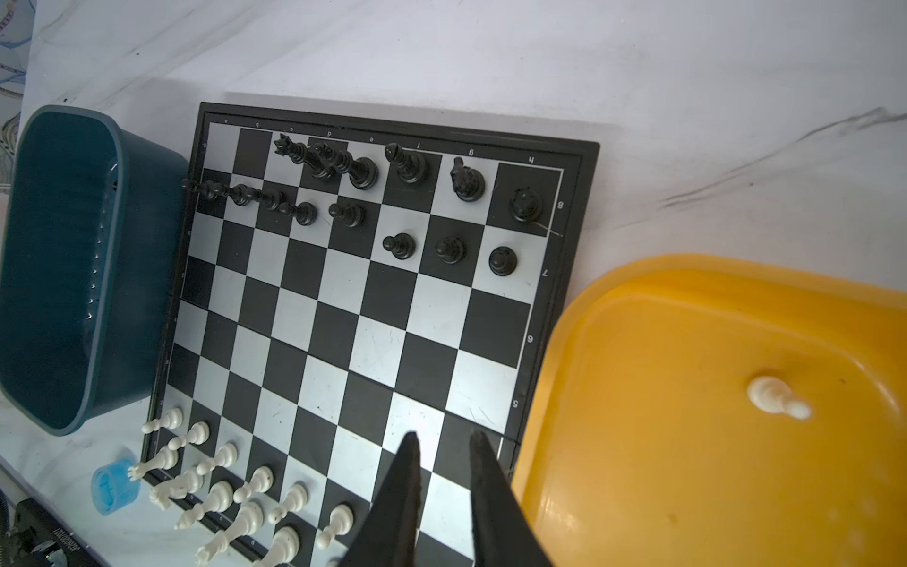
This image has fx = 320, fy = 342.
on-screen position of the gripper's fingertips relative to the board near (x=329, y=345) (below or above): Below.
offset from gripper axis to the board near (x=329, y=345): 0.076m to the left / 0.057m down.
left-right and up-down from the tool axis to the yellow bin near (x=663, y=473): 0.119m to the right / 0.079m down.
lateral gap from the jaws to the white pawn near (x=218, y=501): 0.166m to the left.
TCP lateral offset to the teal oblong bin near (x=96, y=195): 0.357m to the left.
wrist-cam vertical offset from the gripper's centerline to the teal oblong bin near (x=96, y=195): 0.002m up.
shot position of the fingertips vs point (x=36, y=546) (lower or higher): Higher.
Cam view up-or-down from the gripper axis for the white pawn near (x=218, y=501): Down.
